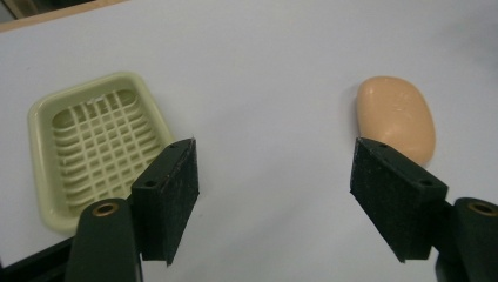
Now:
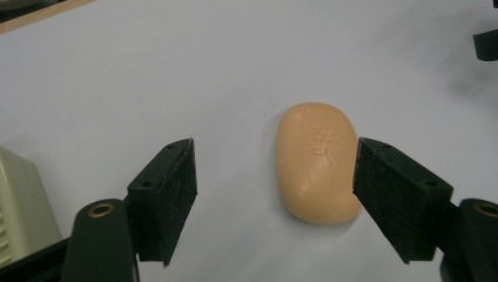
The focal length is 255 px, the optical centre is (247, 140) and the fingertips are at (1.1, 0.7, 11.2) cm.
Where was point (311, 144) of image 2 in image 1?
[391, 103]
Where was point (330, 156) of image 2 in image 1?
[408, 113]
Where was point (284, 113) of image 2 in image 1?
[363, 82]
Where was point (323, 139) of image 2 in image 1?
[401, 101]
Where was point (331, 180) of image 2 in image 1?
[411, 129]
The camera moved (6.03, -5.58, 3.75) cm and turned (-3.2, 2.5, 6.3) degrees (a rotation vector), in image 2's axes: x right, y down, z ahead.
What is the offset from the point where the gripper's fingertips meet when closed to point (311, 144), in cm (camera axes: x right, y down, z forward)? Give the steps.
Same point in image 1: (391, 103)
Lens distortion: small
Corrected for the turn = (391, 103) rotated by (3.2, -2.5, -6.3) degrees = (373, 75)
Disparity in y = 75 - 144 = -69 px
Pixels from centre = 75 - 140 = -65 px
Depth = (focal length * move down - pixels from centre * move ahead) / disparity = (255 * (-5.58) - (-65) * 3.75) / (-69) = (-1422.9 - (-243.75)) / (-69) = -1179.15 / (-69) = 17.1 cm
Right of the camera = (x - centre x) * depth / focal length = (311 - 247) * 17.1 / 255 = 4.3 cm
Down from the camera = (y - centre y) * depth / focal length = (144 - 140) * 17.1 / 255 = 0.3 cm
From the fingertips = (right, down, depth) - fingertips = (4.3, 0.3, 17.1) - (1.1, 0.7, 11.2) = (3.2, -0.4, 5.9) cm
Between the fingers? no
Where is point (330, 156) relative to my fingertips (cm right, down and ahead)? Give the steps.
Same point in image 1: (408, 113)
Lens distortion: small
Corrected for the turn = (408, 113) rotated by (3.2, -2.5, -6.3) degrees = (390, 83)
Disparity in y = 83 - 156 = -73 px
Pixels from centre = 83 - 140 = -57 px
Depth = (focal length * move down - pixels from centre * move ahead) / disparity = (255 * (-5.58) - (-57) * 3.75) / (-73) = (-1422.9 - (-213.75)) / (-73) = -1209.15 / (-73) = 16.6 cm
Right of the camera = (x - centre x) * depth / focal length = (330 - 247) * 16.6 / 255 = 5.4 cm
Down from the camera = (y - centre y) * depth / focal length = (156 - 140) * 16.6 / 255 = 1.0 cm
From the fingertips = (right, down, depth) - fingertips = (5.4, 1.0, 16.6) - (1.1, 0.7, 11.2) = (4.3, 0.3, 5.4) cm
Between the fingers? no
